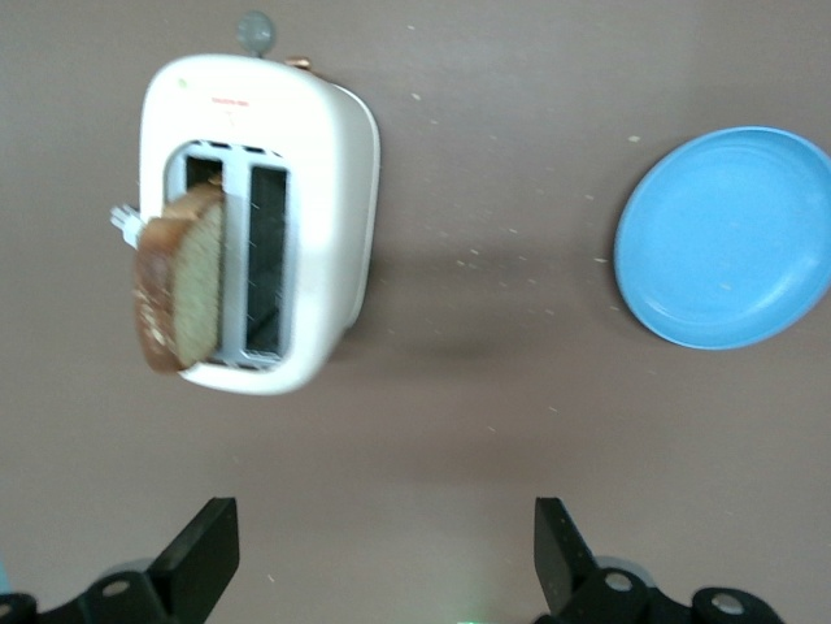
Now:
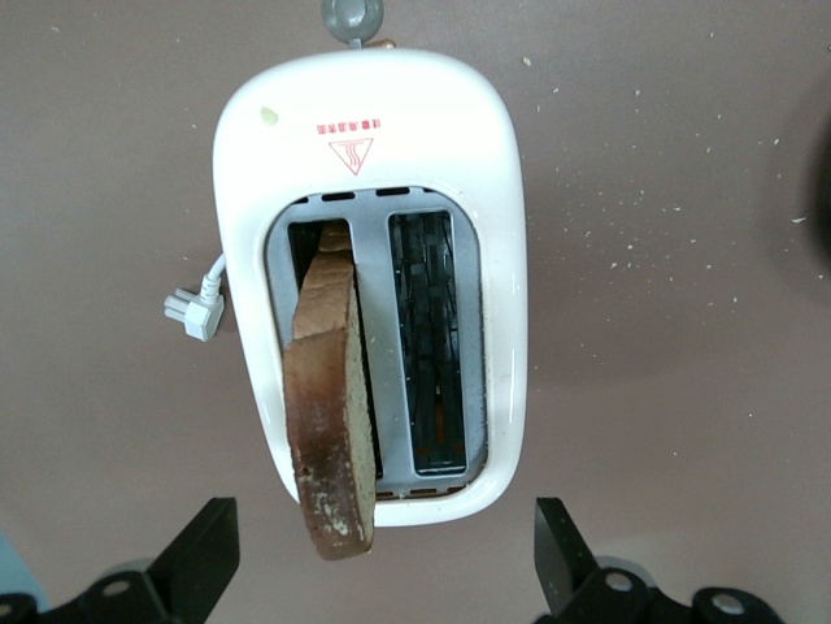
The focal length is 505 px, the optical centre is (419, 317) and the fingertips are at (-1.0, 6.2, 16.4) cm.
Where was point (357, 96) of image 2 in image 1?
[240, 84]
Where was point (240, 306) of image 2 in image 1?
[144, 203]
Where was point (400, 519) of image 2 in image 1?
[225, 382]
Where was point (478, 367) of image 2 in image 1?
[293, 281]
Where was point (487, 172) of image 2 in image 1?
[313, 151]
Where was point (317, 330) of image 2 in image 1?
[174, 215]
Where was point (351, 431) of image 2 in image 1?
[179, 279]
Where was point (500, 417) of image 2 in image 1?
[303, 322]
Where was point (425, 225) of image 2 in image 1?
[277, 180]
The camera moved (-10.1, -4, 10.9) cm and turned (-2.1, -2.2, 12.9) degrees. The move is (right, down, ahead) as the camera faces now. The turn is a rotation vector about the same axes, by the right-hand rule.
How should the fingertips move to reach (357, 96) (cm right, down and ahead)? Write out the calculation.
Same point in image 1: (240, 84)
Lens distortion: small
Corrected for the turn = (240, 84) rotated by (2.1, 2.2, -12.9) degrees = (209, 109)
Disparity in x = 209 - 357 = -148 px
Pixels from centre = 209 - 419 = -210 px
Depth = (focal length · move right - pixels from centre · move ahead) / disparity = (505 · (-10.1) - (-210) · 10.9) / (-148) = (-5100.5 - (-2289)) / (-148) = -2811.5 / (-148) = 19.0 cm
Right of the camera = (x - centre x) · depth / focal length = (357 - 419) · 19.0 / 505 = -2.3 cm
Down from the camera = (y - centre y) · depth / focal length = (96 - 317) · 19.0 / 505 = -8.3 cm
From the fingertips = (right, down, depth) - fingertips = (-2.3, -8.3, 19.0) - (-1.0, 6.2, 16.4) = (-1.3, -14.5, 2.6) cm
Between the fingers? no
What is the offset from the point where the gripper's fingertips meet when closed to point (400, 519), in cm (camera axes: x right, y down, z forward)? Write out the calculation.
Same point in image 1: (225, 382)
Lens distortion: small
Corrected for the turn = (225, 382) rotated by (2.1, 2.2, -12.9) degrees = (265, 401)
Disparity in x = 265 - 400 = -135 px
Pixels from centre = 265 - 419 = -154 px
Depth = (focal length · move right - pixels from centre · move ahead) / disparity = (505 · (-10.1) - (-154) · 10.9) / (-135) = (-5100.5 - (-1678.6)) / (-135) = -3421.9 / (-135) = 25.3 cm
Right of the camera = (x - centre x) · depth / focal length = (400 - 419) · 25.3 / 505 = -1.0 cm
Down from the camera = (y - centre y) · depth / focal length = (519 - 317) · 25.3 / 505 = 10.1 cm
From the fingertips = (right, down, depth) - fingertips = (-1.0, 10.1, 25.3) - (-1.0, 6.2, 16.4) = (0.0, 3.9, 8.9) cm
Between the fingers? no
